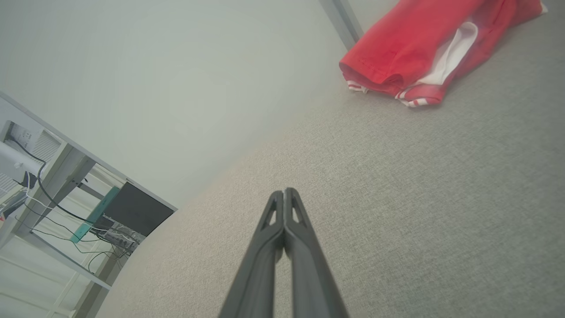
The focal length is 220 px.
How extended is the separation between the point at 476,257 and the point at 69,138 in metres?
1.14

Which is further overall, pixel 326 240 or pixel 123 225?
pixel 123 225

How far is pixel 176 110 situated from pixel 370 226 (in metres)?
0.77

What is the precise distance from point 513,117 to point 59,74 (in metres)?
1.06

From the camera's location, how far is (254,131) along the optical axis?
2.665ft

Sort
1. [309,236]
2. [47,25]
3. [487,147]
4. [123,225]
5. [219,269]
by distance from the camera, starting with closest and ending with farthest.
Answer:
[309,236] < [487,147] < [219,269] < [47,25] < [123,225]

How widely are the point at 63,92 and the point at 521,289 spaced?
109.2 cm

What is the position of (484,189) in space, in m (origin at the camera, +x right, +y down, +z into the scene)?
(0.144, 0.009, 0.151)

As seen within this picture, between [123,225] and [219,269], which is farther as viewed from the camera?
[123,225]

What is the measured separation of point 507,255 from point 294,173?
0.22m

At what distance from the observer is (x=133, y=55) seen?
65.2 cm

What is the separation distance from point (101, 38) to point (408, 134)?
33.65 inches

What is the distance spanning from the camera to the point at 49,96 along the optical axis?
27.35 inches

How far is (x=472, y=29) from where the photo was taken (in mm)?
208

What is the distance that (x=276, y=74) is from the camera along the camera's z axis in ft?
2.31

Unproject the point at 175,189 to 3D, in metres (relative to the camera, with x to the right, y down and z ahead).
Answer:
(-0.468, 0.055, 0.949)

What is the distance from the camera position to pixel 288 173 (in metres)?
0.31

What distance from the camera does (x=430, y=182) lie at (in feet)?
0.58

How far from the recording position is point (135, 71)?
26.68 inches

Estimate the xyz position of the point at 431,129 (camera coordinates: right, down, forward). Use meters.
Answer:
(0.141, -0.045, 0.205)

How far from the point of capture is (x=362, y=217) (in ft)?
0.64

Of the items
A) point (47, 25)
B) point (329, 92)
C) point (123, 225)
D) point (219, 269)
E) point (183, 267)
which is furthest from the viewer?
point (123, 225)
